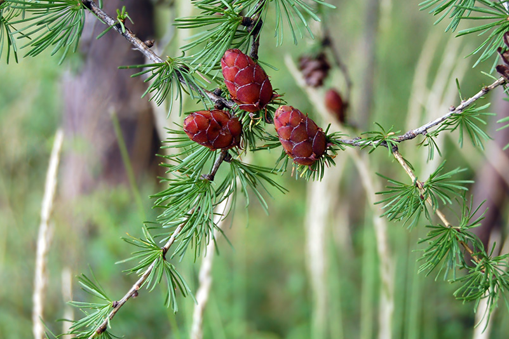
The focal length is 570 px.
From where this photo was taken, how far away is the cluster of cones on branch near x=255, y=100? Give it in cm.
Approx. 26.1 cm
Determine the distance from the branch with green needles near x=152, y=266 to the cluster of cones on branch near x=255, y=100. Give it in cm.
Approx. 9.2 cm
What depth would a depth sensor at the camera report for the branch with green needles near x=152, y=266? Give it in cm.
Approx. 26.8 cm
